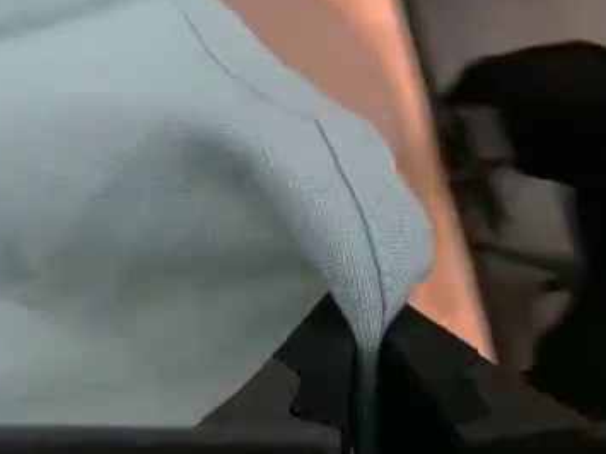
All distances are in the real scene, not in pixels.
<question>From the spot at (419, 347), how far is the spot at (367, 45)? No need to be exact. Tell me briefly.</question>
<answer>Close to 41 centimetres.</answer>
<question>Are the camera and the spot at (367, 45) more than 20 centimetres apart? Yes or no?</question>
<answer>yes</answer>
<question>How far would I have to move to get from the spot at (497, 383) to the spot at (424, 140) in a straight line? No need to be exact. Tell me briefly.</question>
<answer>Close to 39 centimetres.</answer>
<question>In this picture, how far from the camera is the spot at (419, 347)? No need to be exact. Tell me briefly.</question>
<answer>The camera is 8 centimetres from the spot at (419, 347).</answer>
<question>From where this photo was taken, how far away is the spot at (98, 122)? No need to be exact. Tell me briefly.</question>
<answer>Roughly 16 centimetres from the viewpoint.</answer>
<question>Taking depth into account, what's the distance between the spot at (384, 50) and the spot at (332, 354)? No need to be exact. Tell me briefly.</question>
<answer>It comes to 41 centimetres.</answer>
